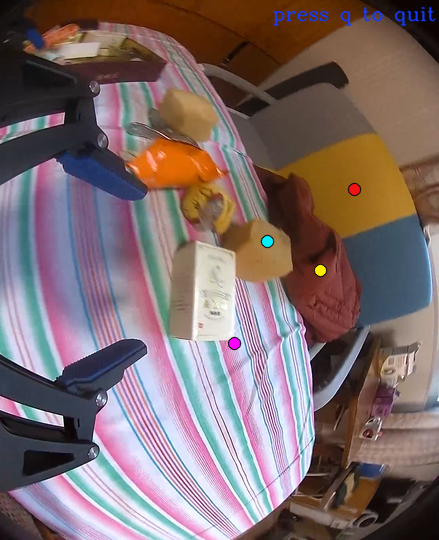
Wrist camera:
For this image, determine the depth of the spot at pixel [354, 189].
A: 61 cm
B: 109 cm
A

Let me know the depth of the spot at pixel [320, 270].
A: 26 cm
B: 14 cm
A

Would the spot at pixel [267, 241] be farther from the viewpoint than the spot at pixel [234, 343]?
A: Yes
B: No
B

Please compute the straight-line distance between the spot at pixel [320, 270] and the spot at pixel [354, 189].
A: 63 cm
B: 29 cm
A

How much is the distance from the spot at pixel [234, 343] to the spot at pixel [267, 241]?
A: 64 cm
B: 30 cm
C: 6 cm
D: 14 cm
D

